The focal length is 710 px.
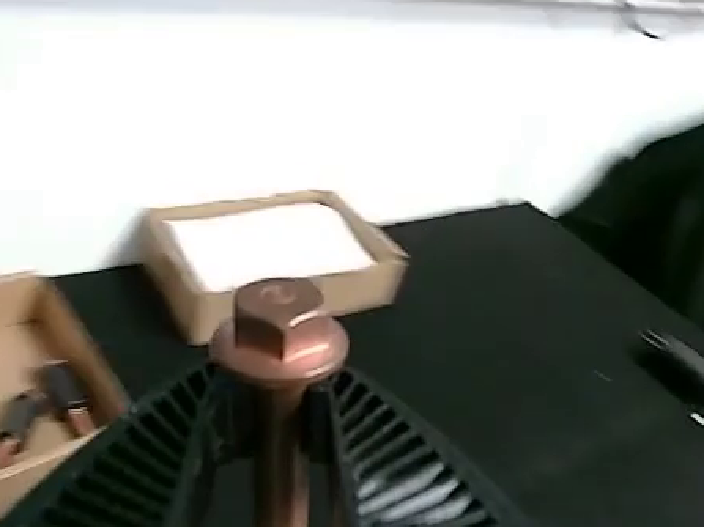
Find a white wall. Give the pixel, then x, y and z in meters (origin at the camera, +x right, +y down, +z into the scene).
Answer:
(287, 95), at (-0.049, -0.127, 0.536)

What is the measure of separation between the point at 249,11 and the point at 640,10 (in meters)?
0.430

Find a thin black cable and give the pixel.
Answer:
[681,356]

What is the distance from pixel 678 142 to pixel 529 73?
25.2 centimetres

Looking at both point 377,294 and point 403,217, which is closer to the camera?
point 377,294

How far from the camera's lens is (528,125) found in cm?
72.9

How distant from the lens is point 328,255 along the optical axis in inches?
22.03

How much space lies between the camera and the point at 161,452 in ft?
0.321

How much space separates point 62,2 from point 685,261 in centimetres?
63.4

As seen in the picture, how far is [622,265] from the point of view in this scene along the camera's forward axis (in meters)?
0.805

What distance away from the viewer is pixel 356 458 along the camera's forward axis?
0.325 ft

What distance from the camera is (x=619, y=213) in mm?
822

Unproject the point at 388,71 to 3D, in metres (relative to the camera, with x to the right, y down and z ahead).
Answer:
(0.029, -0.156, 0.579)

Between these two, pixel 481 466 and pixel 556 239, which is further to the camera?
pixel 556 239

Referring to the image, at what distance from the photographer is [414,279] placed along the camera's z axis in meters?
0.633

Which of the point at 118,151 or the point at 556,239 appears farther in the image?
the point at 556,239

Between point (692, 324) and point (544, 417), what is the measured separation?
0.236 m

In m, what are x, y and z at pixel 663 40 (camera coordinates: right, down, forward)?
(0.331, -0.238, 0.777)

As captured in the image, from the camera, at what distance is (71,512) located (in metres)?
0.085
